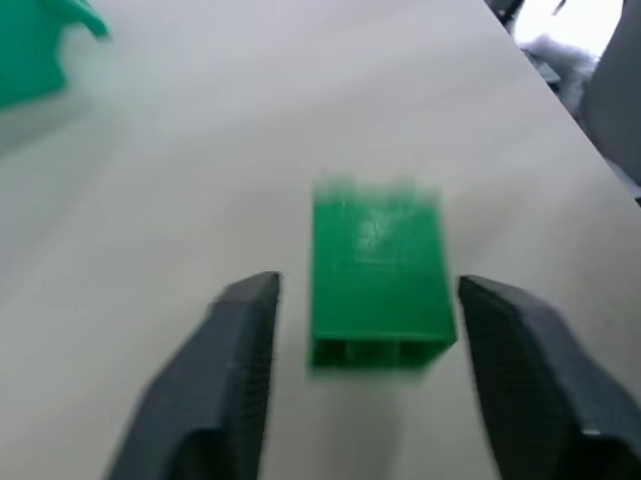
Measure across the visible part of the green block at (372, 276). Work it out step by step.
Physical size ≈ 2.9 cm
Endpoints: (312, 276), (447, 276)
Size in pixels = 447 - 312 = 135 px
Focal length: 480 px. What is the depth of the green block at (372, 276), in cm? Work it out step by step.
Depth = focal length × physical size / size in pixels = 480 × 2.9 / 135 = 10.3 cm
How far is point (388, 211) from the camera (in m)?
0.11
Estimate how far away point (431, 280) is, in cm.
10.2
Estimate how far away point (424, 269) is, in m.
0.10
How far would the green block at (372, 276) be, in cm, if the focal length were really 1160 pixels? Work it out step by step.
Depth = focal length × physical size / size in pixels = 1160 × 2.9 / 135 = 24.9 cm
